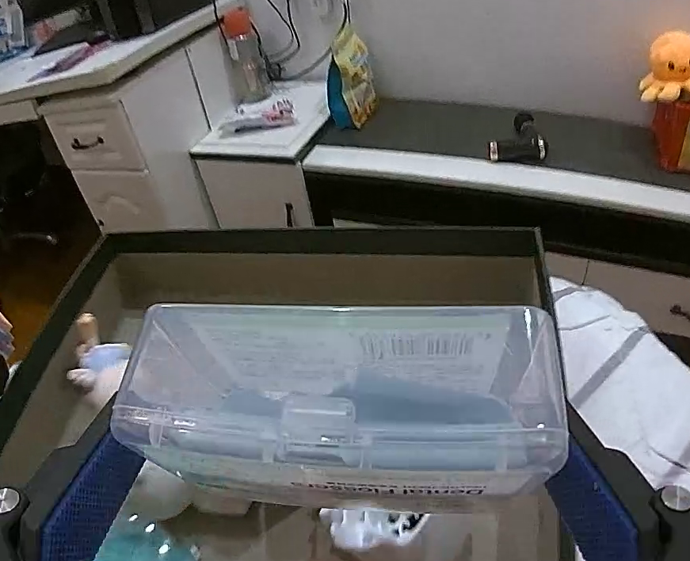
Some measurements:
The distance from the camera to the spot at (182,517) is 21.3 centimeters.
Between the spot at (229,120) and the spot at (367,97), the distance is 34.6 centimeters.
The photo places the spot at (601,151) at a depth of 94.8 centimeters.
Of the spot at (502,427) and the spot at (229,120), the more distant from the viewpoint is the spot at (229,120).
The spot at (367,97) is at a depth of 116.0 centimeters.
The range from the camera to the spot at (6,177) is 142.3 centimeters.
